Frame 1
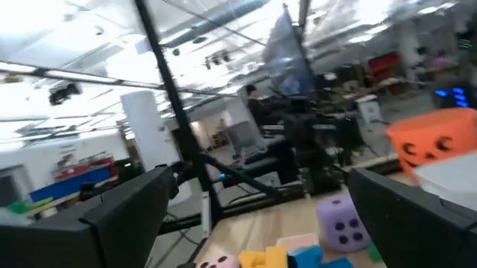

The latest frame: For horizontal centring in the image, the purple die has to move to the left.
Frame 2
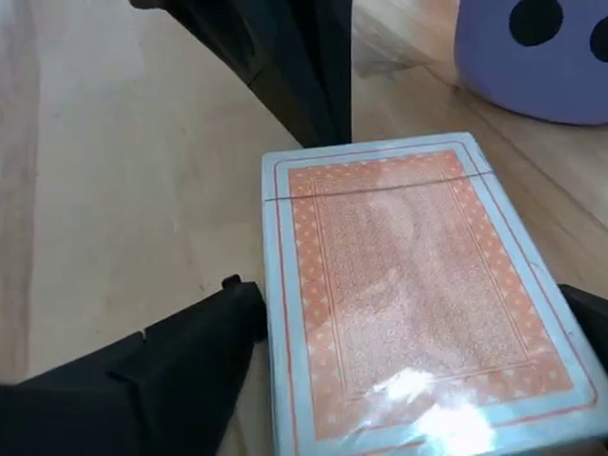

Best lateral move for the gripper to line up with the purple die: right.
